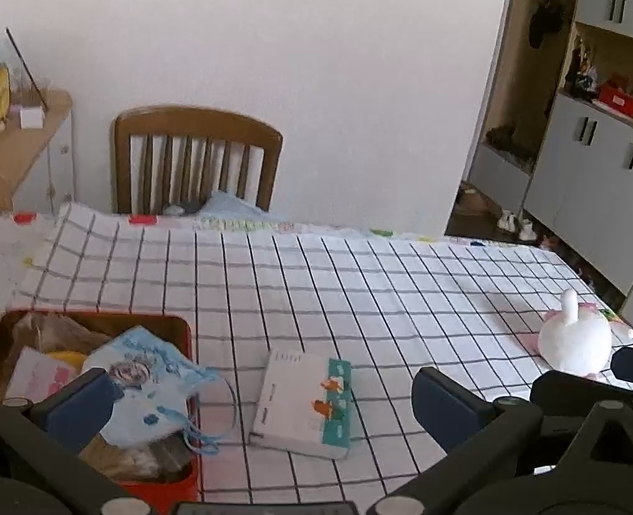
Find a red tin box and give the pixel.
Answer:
(181, 332)

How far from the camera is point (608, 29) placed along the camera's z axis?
6.563ft

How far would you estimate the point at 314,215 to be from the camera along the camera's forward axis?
1518 millimetres

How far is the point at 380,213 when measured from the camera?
5.216 feet

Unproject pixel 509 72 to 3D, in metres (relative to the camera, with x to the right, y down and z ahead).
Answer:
(1.429, -1.320, 2.998)

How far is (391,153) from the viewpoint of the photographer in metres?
1.481

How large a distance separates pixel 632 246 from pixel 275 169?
193.0 cm

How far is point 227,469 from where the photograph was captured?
13.86 inches

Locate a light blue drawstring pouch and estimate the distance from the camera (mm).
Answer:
(150, 382), 324 mm

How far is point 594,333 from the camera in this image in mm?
502

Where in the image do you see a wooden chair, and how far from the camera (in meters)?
(200, 157), 1.247 meters

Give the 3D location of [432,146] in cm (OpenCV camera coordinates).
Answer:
(39.3, -36.9, 150.6)

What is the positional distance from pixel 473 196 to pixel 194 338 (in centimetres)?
291.4

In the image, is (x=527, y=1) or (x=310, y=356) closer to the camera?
(x=310, y=356)

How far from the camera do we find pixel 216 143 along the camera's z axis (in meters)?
1.225

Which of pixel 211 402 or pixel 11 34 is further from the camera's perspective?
pixel 11 34

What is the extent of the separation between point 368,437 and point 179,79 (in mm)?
1082

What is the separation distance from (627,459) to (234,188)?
4.159 feet

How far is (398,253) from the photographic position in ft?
2.396

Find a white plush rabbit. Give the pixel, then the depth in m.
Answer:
(574, 338), 0.508 m

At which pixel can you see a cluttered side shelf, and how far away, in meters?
[32, 138], 0.830 meters

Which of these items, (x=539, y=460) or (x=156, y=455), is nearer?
(x=539, y=460)
